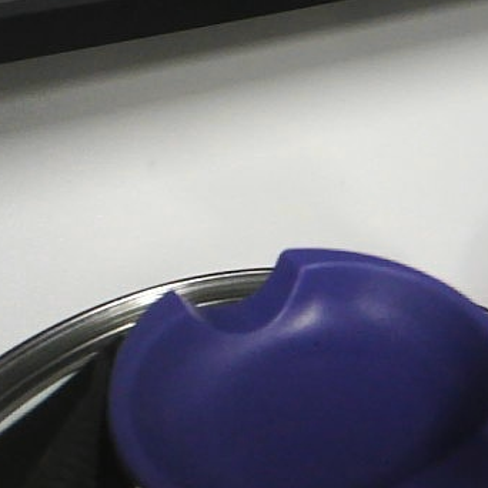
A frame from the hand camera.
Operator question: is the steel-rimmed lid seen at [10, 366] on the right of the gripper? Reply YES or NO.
NO
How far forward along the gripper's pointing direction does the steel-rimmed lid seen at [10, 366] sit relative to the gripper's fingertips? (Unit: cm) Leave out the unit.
4.0
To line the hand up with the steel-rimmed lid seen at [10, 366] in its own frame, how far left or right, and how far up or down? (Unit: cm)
left by 7.0 and down by 2.3
